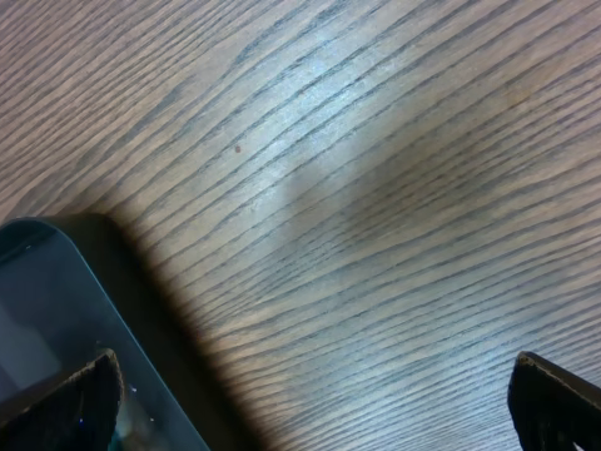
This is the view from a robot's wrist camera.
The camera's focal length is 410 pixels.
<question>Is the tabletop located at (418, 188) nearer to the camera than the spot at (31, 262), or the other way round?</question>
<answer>The tabletop located at (418, 188).</answer>
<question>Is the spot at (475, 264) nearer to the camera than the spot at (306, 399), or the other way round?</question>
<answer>The spot at (475, 264).</answer>
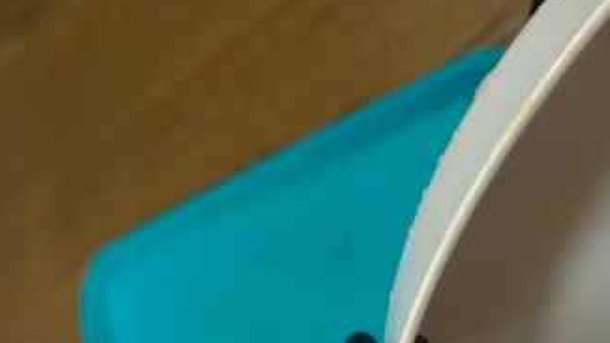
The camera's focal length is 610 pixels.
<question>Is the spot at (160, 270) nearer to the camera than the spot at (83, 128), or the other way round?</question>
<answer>The spot at (160, 270).</answer>
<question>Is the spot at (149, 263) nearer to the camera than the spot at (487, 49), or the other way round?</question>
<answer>The spot at (487, 49).</answer>
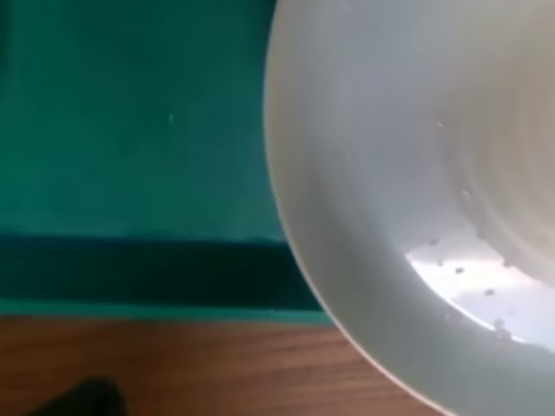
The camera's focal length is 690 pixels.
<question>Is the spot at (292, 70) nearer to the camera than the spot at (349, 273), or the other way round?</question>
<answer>The spot at (292, 70).</answer>
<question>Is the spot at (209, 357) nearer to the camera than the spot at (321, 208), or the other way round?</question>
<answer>The spot at (321, 208).</answer>
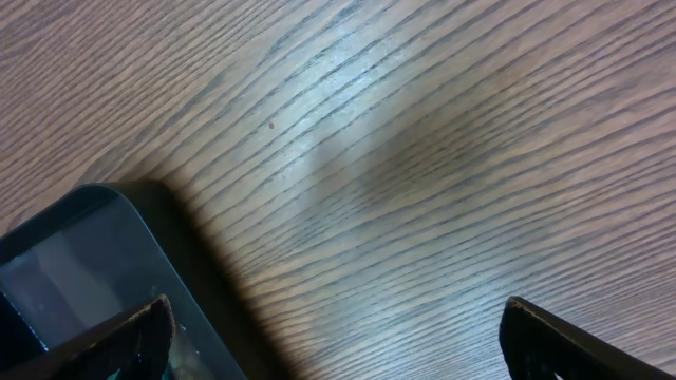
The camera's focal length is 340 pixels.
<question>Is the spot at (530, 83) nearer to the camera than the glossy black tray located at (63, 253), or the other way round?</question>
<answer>The spot at (530, 83).</answer>
